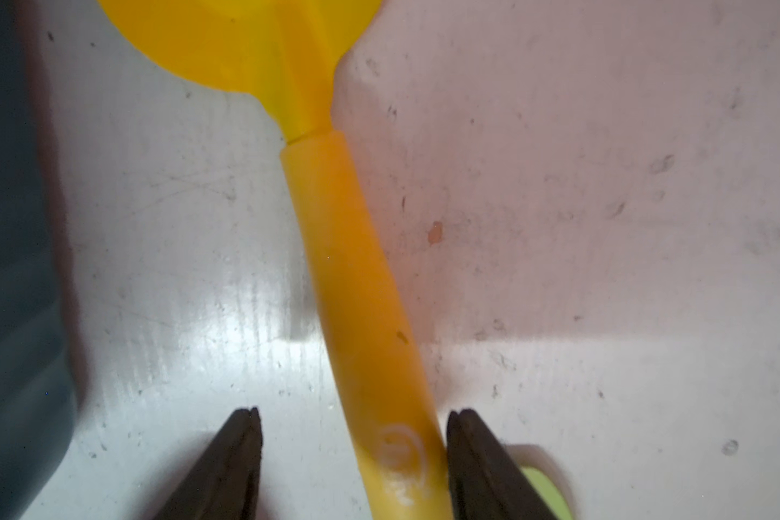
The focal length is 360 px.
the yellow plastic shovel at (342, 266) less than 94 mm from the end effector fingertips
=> yes
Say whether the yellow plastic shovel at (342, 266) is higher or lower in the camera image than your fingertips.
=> higher
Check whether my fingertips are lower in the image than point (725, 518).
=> no
